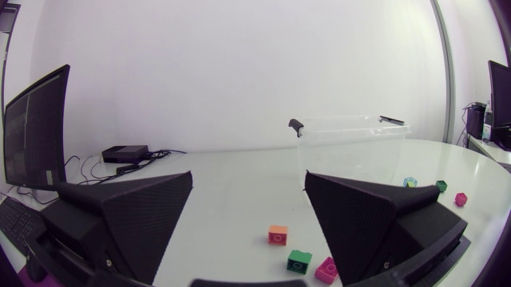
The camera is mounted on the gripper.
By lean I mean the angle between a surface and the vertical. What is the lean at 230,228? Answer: approximately 90 deg
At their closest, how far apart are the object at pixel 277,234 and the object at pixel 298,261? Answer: approximately 0.05 m
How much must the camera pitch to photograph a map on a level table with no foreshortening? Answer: approximately 74 deg
